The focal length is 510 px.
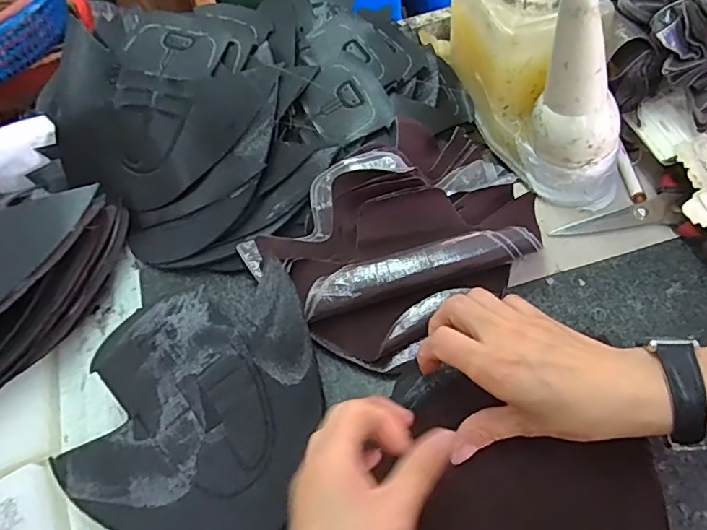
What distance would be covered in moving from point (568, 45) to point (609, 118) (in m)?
0.07

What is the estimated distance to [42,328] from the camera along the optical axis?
0.43 meters

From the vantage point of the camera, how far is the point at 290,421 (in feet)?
1.16

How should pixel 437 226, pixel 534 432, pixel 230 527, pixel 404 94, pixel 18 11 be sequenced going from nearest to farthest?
1. pixel 534 432
2. pixel 230 527
3. pixel 437 226
4. pixel 404 94
5. pixel 18 11

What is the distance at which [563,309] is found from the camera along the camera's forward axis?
14.66 inches

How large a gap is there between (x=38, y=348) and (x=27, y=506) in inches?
4.33

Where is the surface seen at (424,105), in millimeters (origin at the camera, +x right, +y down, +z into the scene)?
(67, -147, 455)

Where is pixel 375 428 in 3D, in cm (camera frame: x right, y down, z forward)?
(1.4, 8.8, 29.1)

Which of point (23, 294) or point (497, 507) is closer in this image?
point (497, 507)

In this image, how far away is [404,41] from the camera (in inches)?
18.73

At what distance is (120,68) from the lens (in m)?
0.47

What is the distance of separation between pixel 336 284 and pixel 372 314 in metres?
0.04

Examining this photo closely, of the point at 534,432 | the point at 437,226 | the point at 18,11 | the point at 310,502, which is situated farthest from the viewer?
the point at 18,11

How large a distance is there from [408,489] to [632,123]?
0.34 m

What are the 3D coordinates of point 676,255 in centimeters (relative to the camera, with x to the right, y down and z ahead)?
(25.7, -0.7, 37.6)

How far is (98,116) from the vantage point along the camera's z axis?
18.68 inches

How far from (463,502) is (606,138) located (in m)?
0.27

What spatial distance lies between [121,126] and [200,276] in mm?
155

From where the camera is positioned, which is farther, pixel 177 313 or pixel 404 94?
pixel 404 94

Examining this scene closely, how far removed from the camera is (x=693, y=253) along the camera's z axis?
0.37 metres

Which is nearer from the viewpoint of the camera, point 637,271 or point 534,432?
point 534,432

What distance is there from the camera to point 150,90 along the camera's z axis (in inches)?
18.17

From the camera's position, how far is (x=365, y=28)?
1.541 feet
